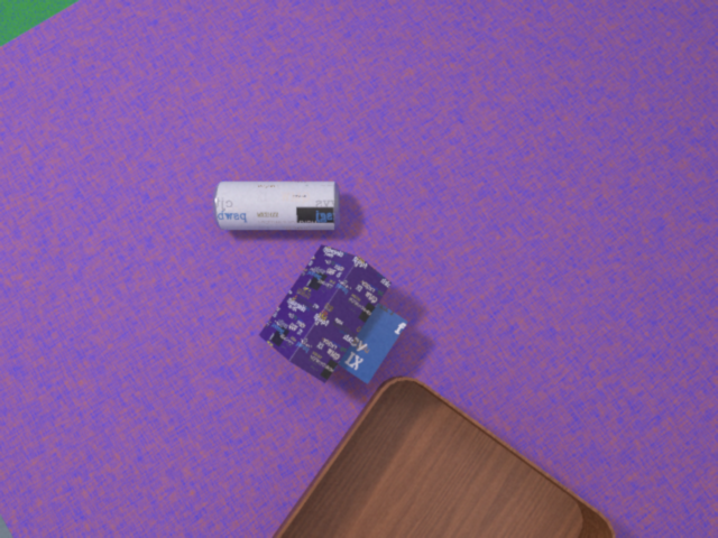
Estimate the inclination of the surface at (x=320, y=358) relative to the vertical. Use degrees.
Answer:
54
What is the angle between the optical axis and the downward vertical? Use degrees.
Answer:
10
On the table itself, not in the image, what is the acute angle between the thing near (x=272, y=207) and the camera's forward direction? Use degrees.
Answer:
89
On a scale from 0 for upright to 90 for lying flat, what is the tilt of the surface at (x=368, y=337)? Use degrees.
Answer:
90
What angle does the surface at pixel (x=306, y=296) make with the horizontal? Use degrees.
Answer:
54
